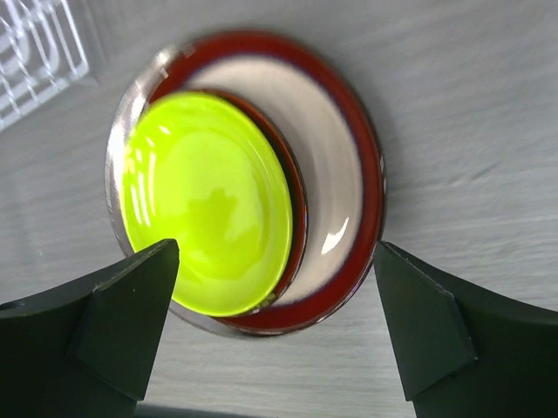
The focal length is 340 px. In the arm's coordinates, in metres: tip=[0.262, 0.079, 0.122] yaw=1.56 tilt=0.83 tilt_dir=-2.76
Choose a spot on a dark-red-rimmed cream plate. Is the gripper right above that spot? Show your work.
Dark-red-rimmed cream plate: pixel (264, 67)
Spot straight below the gripper: (320, 224)
Error right in the picture ≈ -0.036 m
Error up in the picture ≈ 0.097 m
Picture right, in the arm's axes = (cos(yaw), sin(yaw)) = (cos(1.56), sin(1.56)) = (0.011, 1.000)
Picture up, in the arm's axes = (-sin(yaw), cos(yaw)) = (-1.000, 0.011)
Move = error right · picture right + error up · picture up = -0.036 · (0.011, 1.000) + 0.097 · (-1.000, 0.011) = (-0.097, -0.035) m
Goal = tip + move = (0.262, 0.079) + (-0.097, -0.035) = (0.165, 0.044) m
Length of the move = √((-0.097)² + (-0.035)²) = 0.103 m
Lined up (within 0.02 m)? 0.103 ≥ 0.02, so no
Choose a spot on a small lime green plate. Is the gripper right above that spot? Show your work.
Small lime green plate: pixel (204, 185)
Spot straight below the gripper: (320, 224)
Error right in the picture ≈ -0.082 m
Error up in the picture ≈ 0.022 m
Picture right, in the arm's axes = (cos(yaw), sin(yaw)) = (cos(1.56), sin(1.56)) = (0.011, 1.000)
Picture up, in the arm's axes = (-sin(yaw), cos(yaw)) = (-1.000, 0.011)
Move = error right · picture right + error up · picture up = -0.082 · (0.011, 1.000) + 0.022 · (-1.000, 0.011) = (-0.023, -0.082) m
Goal = tip + move = (0.262, 0.079) + (-0.023, -0.082) = (0.239, -0.003) m
Length of the move = √((-0.023)² + (-0.082)²) = 0.085 m
Lined up (within 0.02 m)? 0.085 ≥ 0.02, so no
